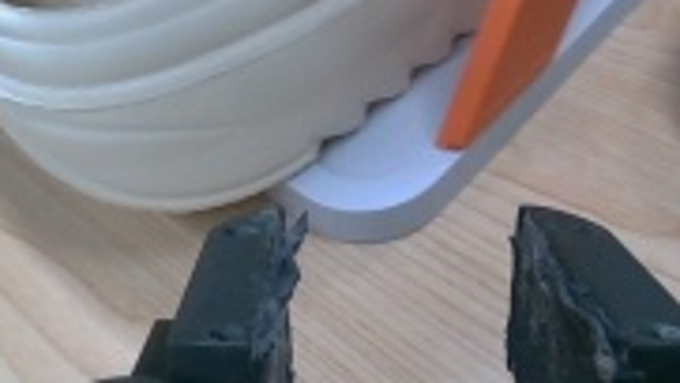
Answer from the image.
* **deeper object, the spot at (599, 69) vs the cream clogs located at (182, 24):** spot at (599, 69)
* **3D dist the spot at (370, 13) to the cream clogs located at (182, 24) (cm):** 4.3
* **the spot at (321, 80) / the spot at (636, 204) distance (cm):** 7.9
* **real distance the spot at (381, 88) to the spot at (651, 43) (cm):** 8.0
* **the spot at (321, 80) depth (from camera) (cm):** 17.9
